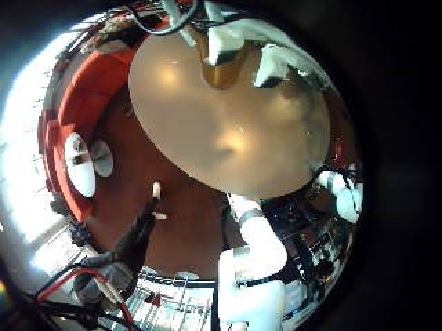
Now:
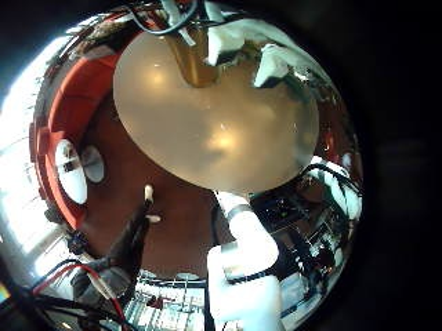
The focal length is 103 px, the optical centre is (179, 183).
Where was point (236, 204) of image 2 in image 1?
[248, 209]
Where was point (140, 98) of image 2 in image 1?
[154, 95]
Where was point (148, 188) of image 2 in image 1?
[156, 185]
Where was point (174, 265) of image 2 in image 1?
[177, 264]
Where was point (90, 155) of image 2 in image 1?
[100, 149]
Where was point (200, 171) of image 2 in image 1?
[211, 171]
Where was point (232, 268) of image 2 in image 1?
[243, 271]
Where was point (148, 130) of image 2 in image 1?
[162, 127]
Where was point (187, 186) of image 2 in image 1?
[195, 186]
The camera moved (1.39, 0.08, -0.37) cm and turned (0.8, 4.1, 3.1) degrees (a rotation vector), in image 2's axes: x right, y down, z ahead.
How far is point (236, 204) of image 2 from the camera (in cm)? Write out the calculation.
Same point in image 1: (248, 209)
Lens distortion: too large to triangulate
Estimated depth ≈ 30.9 cm
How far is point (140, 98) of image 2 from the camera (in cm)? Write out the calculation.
Same point in image 1: (154, 95)
Lens distortion: too large to triangulate
Estimated depth ≈ 26.2 cm
